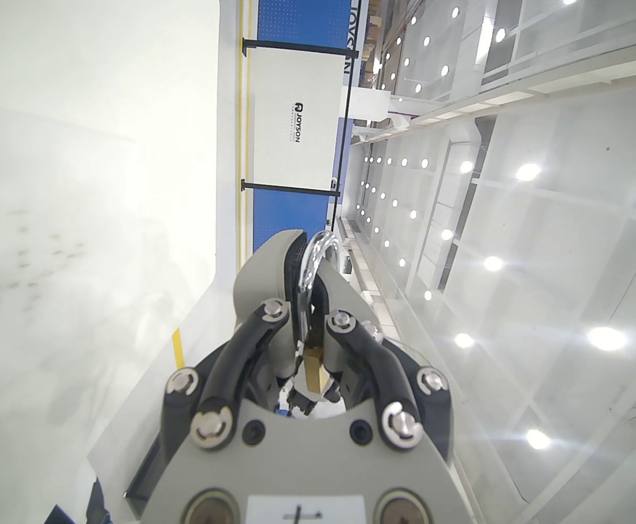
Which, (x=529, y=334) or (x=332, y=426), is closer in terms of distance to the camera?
(x=332, y=426)

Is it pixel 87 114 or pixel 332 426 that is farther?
pixel 87 114

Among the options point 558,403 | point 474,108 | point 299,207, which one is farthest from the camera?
point 474,108

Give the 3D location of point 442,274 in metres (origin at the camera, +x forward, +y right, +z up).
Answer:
(6.273, 3.083, -0.315)

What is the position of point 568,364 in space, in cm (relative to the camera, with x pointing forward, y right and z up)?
(361.3, 378.3, -155.5)

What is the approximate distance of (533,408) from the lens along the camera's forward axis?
13.203 feet

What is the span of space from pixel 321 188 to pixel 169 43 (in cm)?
267.9

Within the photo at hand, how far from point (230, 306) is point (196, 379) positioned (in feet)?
10.702

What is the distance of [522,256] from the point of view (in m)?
4.350

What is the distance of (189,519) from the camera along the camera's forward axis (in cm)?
4.6

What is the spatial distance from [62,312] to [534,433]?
606.2 centimetres

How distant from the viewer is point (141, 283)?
0.333 metres

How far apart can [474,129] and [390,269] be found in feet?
13.905

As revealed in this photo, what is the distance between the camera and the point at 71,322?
0.226 metres

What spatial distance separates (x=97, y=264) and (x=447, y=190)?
23.212 feet

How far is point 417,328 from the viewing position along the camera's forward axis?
6.847 m

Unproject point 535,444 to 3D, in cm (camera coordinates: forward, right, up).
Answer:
(393.2, 361.3, -304.5)

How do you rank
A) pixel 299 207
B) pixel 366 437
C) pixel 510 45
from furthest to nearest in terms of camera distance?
pixel 510 45 → pixel 299 207 → pixel 366 437

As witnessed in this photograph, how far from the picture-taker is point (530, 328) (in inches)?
163.83

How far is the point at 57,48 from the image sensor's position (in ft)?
0.536

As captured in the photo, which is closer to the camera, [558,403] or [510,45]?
[558,403]

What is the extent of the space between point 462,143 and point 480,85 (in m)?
1.206

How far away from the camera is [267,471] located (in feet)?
0.175
